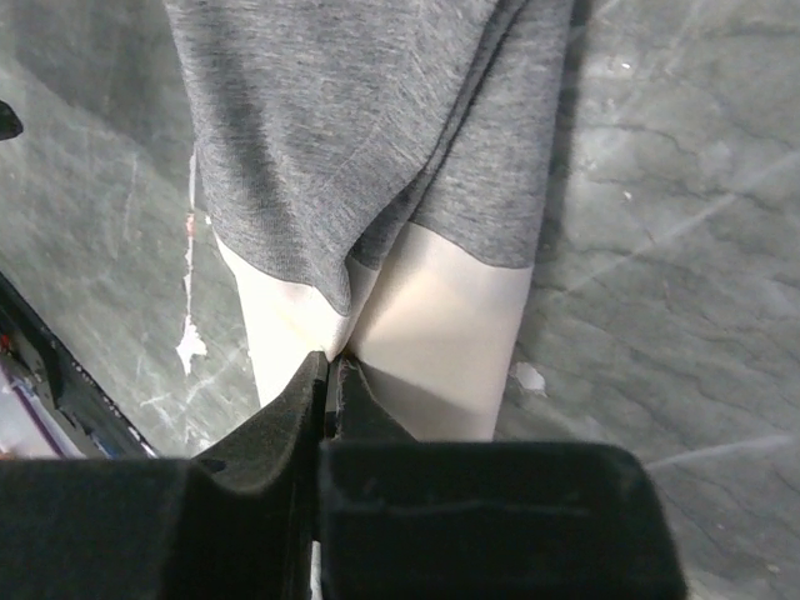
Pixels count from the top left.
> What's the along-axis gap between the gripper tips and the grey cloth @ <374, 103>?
0.018m.
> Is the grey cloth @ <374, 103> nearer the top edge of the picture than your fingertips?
Yes.
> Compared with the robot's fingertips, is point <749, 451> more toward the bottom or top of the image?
Bottom.
